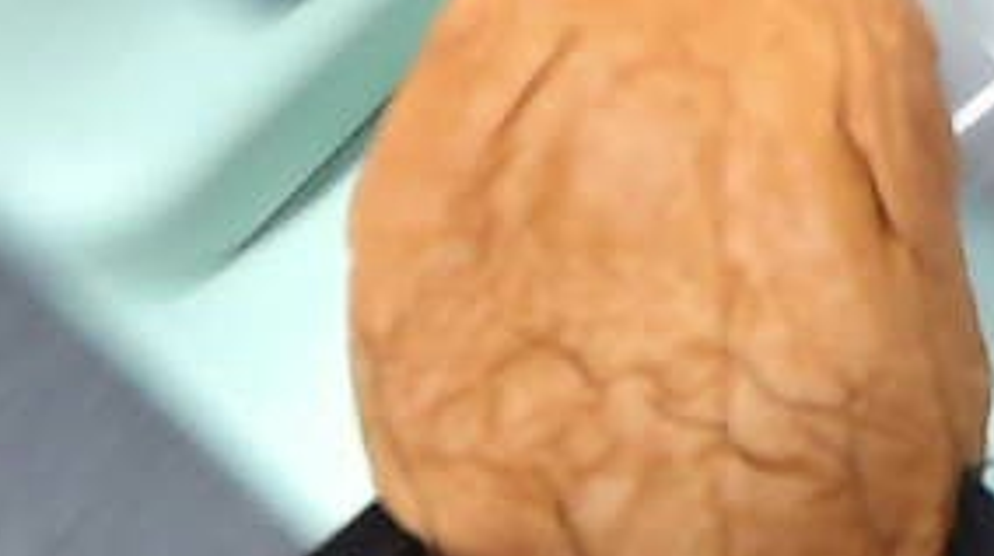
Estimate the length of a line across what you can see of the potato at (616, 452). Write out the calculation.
Real size ~ 4.5 cm
Endpoints: (380, 484), (983, 404)
Size in the image = sqrt((983 - 380)**2 + (484 - 404)**2) = 608 px
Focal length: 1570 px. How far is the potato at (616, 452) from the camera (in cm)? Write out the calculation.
Depth = focal length * real size / size in the image = 1570 * 4.5 / 608 = 11.6 cm
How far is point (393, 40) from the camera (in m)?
0.29
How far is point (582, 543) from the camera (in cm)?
10.8
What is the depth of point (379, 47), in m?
0.29
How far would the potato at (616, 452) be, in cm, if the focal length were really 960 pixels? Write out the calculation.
Depth = focal length * real size / size in the image = 960 * 4.5 / 608 = 7.1 cm
